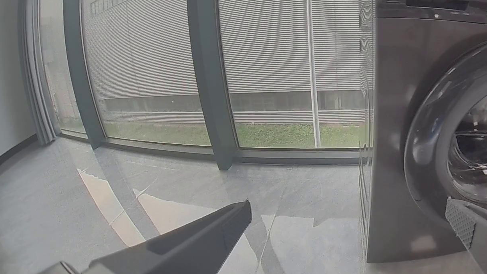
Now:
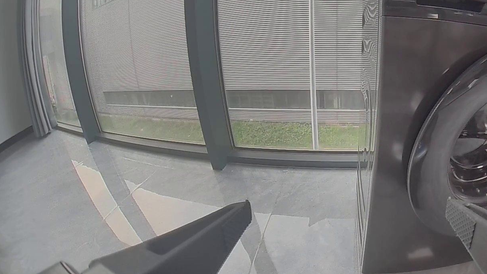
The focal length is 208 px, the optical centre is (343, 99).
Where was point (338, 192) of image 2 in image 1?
[341, 187]
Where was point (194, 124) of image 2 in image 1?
[196, 128]
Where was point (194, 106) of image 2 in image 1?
[196, 110]
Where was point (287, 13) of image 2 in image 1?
[286, 15]
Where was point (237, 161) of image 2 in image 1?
[242, 161]
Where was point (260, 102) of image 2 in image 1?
[263, 103]
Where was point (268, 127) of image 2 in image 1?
[272, 127]
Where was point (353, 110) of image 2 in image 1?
[354, 110]
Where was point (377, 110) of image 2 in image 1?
[375, 104]
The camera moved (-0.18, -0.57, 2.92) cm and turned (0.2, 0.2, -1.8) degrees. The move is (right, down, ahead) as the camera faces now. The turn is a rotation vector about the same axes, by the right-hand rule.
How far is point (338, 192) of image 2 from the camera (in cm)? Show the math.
Same point in image 1: (341, 187)
Lens distortion: small
With the camera's turn undone = (341, 187) rotated by (-0.2, -0.2, 1.8) degrees = (337, 188)
Disparity in y = 188 - 192 = -4 px, too small to triangulate
Estimated depth: about 89.3 cm
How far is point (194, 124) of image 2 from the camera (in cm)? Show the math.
Same point in image 1: (196, 128)
Lens distortion: too large to triangulate
Estimated depth: about 106.6 cm
